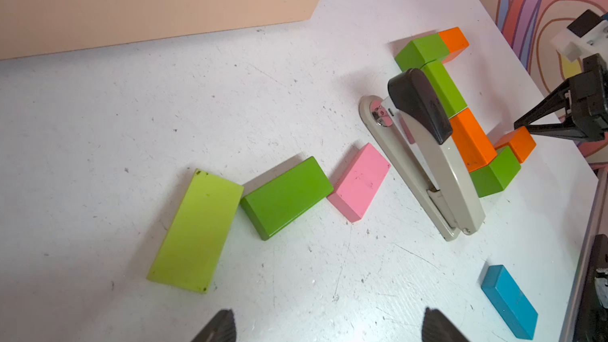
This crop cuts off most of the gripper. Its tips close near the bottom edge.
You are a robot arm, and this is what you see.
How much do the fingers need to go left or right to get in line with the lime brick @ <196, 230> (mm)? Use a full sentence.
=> To line the gripper up with the lime brick @ <196, 230>, it needs to move 71 mm left.
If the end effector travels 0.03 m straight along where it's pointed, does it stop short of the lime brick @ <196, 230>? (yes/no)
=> yes
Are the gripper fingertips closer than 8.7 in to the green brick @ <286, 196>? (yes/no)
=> yes
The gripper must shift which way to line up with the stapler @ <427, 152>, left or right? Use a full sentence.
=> Horizontally, the stapler @ <427, 152> is offset from the gripper to the right.
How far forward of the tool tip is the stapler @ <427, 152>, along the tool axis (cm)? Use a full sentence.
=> Projected onto the approach axis, the distance from the fingertips to the stapler @ <427, 152> comes to 14.9 cm.
